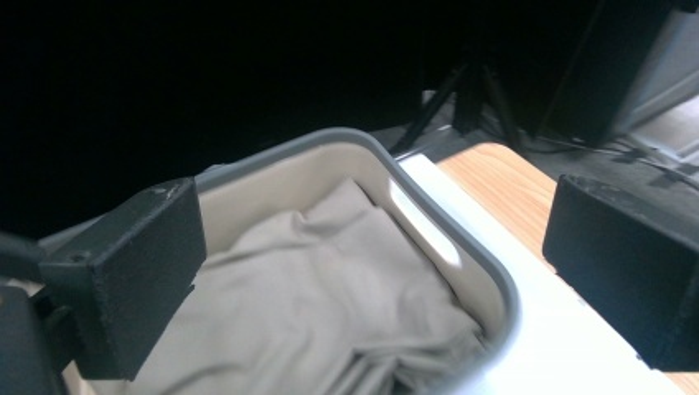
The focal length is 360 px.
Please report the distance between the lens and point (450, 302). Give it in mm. 238 mm
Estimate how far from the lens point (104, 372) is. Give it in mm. 61 mm
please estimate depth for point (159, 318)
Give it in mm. 72 mm
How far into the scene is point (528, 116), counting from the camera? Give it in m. 1.230 m
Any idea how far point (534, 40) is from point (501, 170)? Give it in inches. 35.1 in
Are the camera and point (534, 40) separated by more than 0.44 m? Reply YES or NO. YES
